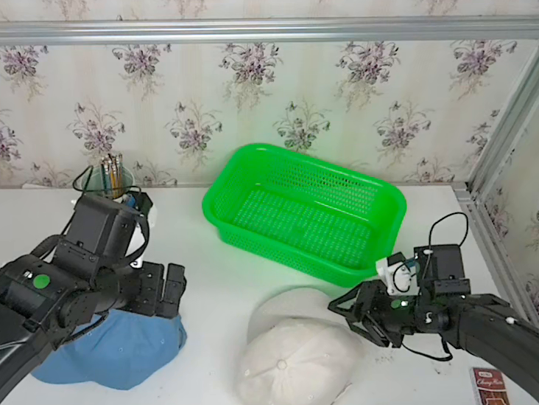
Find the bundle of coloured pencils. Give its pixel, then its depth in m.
(112, 166), 1.022 m
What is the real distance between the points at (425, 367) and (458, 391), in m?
0.06
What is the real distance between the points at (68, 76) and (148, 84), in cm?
15.7
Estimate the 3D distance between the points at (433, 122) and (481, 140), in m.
0.13
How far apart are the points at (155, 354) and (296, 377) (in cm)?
23.4
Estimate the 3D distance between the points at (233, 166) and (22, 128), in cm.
45.9
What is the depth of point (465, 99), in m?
1.11
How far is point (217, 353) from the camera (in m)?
0.96
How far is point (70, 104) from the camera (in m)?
1.11
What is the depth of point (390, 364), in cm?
95.6
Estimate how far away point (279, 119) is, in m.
1.15
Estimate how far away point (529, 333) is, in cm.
57.7
